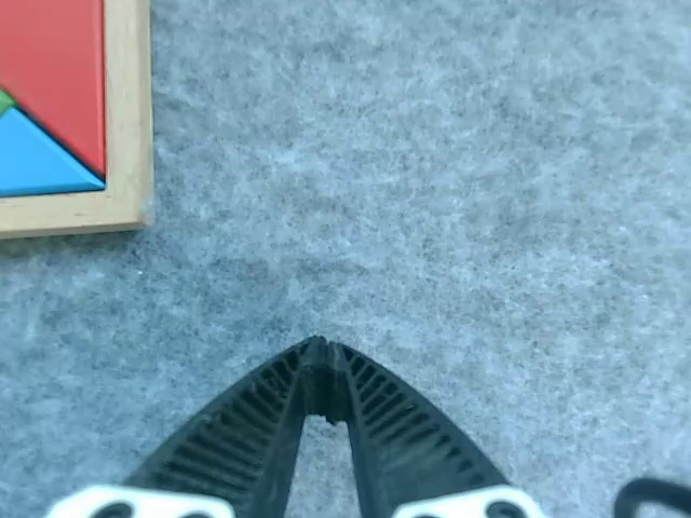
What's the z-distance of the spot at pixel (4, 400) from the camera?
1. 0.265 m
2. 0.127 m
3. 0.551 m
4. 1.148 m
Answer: 2
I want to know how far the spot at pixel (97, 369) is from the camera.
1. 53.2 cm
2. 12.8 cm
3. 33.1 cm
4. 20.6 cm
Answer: 2
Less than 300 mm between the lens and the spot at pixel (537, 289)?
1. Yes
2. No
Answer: 1
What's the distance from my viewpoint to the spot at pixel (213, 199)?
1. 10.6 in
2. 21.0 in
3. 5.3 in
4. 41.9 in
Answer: 3
